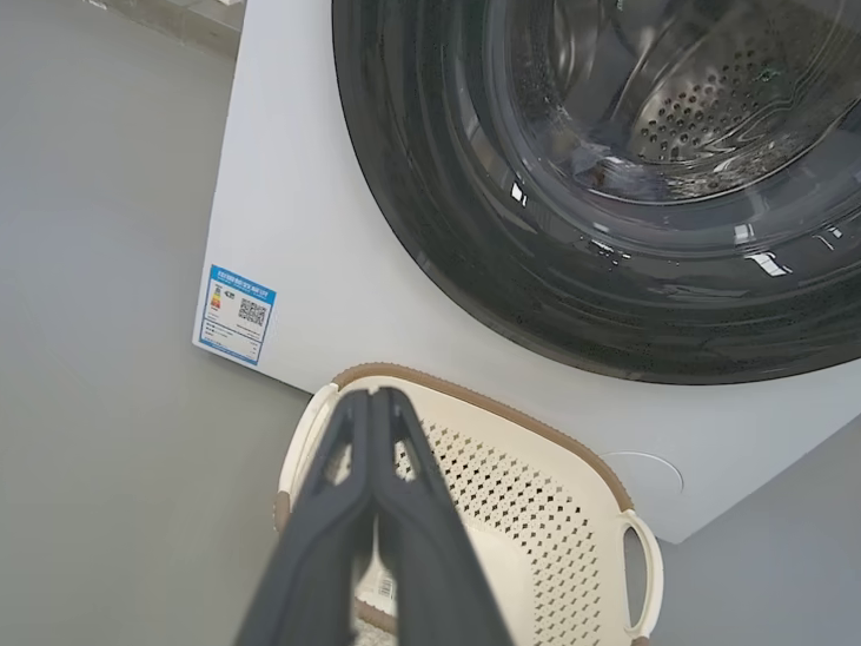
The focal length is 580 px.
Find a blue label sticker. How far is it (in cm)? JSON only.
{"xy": [237, 307], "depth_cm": 54.3}
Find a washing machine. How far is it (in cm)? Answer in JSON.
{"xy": [671, 142], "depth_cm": 40.4}
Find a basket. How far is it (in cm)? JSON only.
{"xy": [536, 489], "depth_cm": 53.7}
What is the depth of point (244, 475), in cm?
53.2
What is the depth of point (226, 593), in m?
0.455
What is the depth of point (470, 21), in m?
0.356
